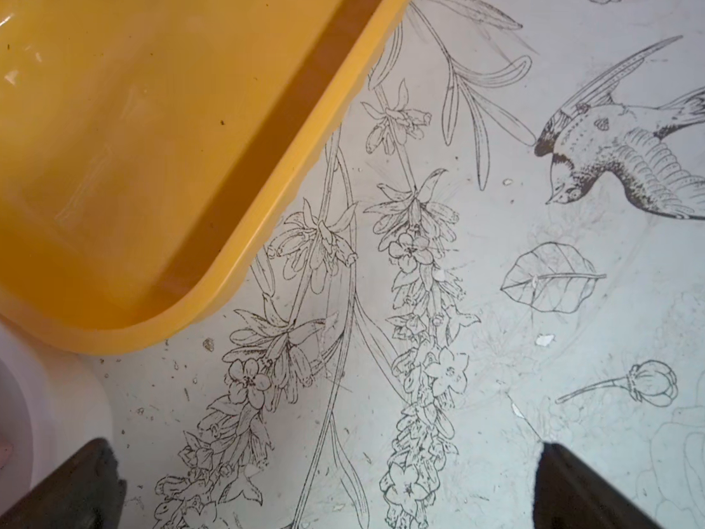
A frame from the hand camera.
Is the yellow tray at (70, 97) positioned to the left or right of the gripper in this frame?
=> left
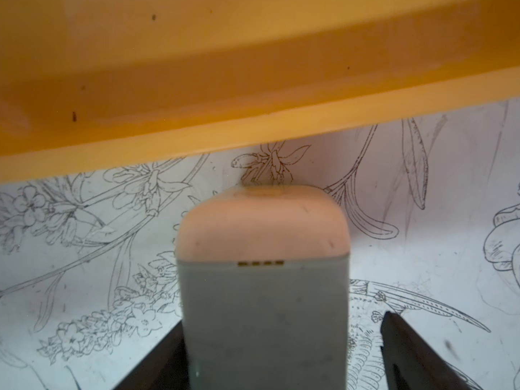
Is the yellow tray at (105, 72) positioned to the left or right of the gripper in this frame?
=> left
